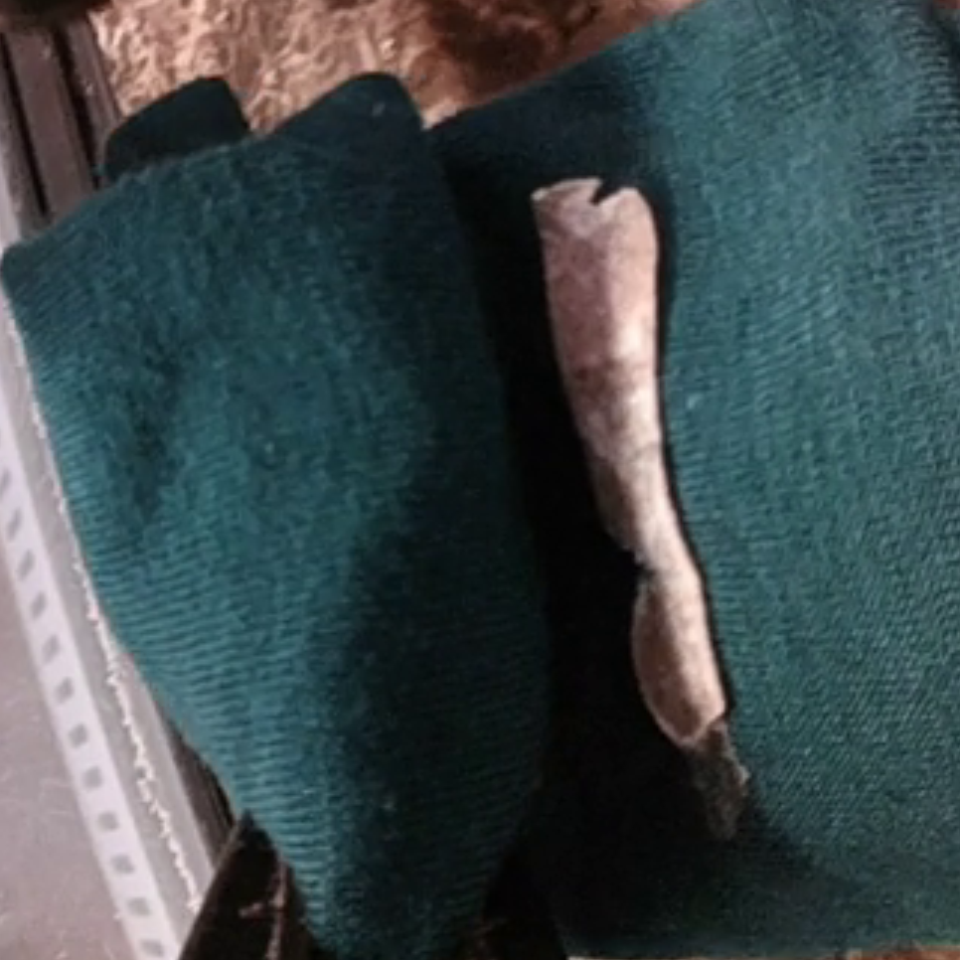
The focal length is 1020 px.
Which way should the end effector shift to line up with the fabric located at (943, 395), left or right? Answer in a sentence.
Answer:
To grasp the fabric located at (943, 395), the jaws have to slide right.
